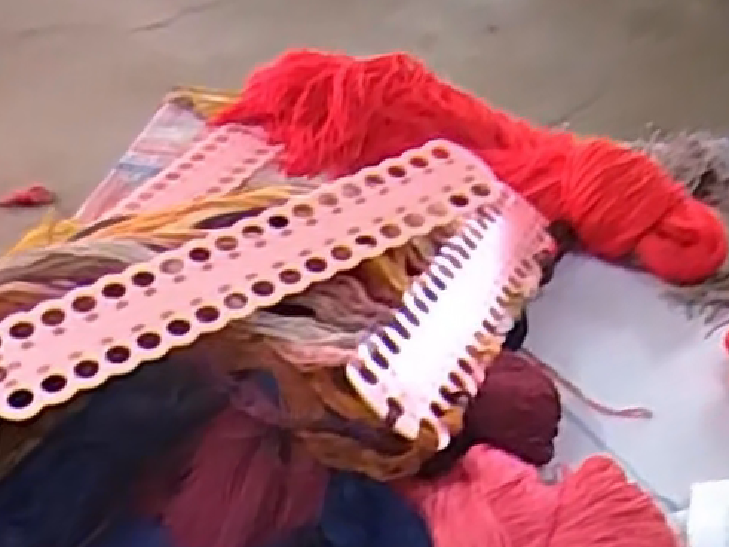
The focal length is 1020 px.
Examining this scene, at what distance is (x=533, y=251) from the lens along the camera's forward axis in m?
0.646

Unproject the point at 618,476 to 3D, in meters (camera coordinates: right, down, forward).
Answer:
(0.118, 0.094, 0.475)

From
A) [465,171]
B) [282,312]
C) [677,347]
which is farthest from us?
[677,347]

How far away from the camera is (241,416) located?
47.7 cm

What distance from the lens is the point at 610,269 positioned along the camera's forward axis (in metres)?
0.674

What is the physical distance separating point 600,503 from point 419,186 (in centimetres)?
20.2

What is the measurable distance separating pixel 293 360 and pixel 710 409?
0.875 feet

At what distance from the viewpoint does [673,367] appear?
2.061ft

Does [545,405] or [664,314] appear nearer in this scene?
[545,405]

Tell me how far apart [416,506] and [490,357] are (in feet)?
0.340

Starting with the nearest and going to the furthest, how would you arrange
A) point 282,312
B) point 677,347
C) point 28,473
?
point 28,473
point 282,312
point 677,347

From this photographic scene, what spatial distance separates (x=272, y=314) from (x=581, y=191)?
10.29 inches

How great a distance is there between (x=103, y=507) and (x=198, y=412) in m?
0.059

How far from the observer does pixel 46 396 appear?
0.465 m

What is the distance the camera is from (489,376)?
1.712 feet

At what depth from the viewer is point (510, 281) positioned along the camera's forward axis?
60.1cm

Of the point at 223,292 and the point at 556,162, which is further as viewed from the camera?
the point at 556,162

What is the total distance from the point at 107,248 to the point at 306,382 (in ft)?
0.440

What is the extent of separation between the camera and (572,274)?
2.205 feet

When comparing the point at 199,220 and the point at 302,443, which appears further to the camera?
the point at 199,220

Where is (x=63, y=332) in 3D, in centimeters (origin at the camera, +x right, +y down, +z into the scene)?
(-14.3, 2.8, 48.7)

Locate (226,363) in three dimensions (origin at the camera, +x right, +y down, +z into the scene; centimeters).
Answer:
(-6.7, 4.3, 49.5)

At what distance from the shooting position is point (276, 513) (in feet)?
1.482
